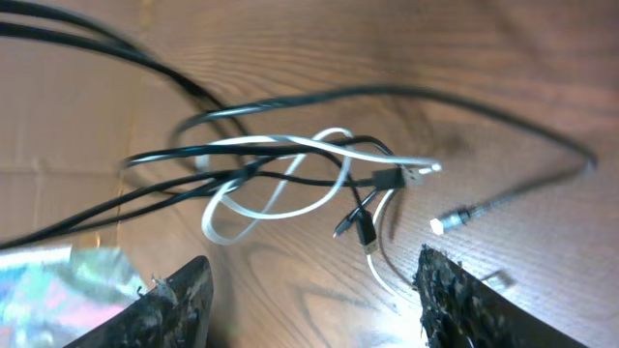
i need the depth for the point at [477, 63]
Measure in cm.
Roughly 24.2 cm from the viewpoint.
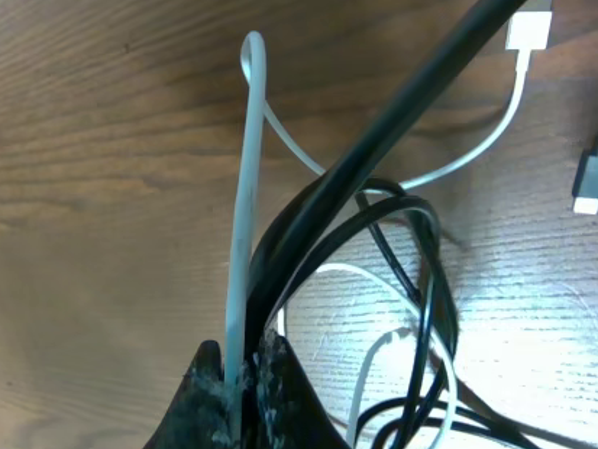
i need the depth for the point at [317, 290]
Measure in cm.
Roughly 26.6 cm from the viewpoint.
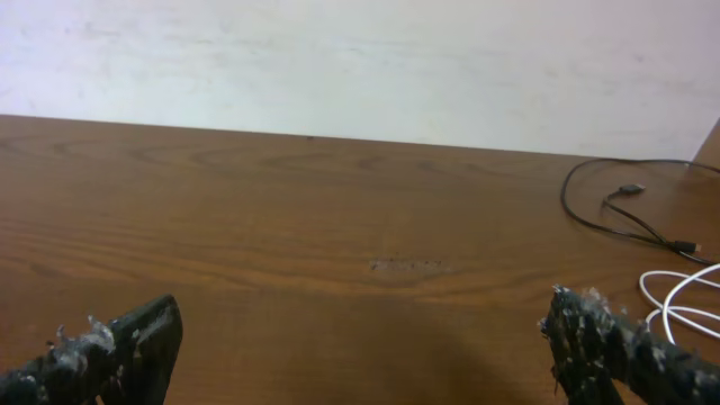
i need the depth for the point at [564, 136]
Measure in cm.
Roughly 60.8 cm from the viewpoint.
